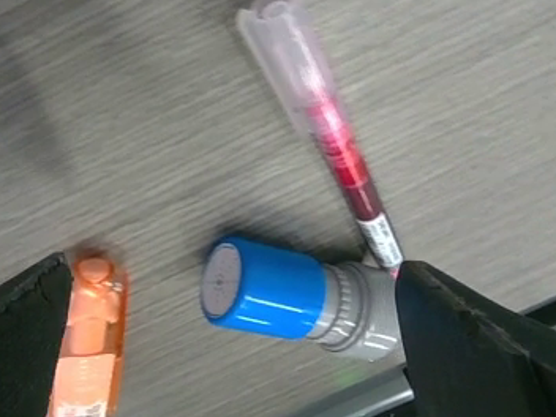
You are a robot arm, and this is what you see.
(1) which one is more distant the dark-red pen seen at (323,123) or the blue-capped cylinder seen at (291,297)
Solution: The blue-capped cylinder.
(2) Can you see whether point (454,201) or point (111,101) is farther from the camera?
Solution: Point (454,201).
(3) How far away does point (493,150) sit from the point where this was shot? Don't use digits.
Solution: Twenty centimetres.
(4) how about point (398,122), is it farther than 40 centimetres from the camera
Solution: Nope.
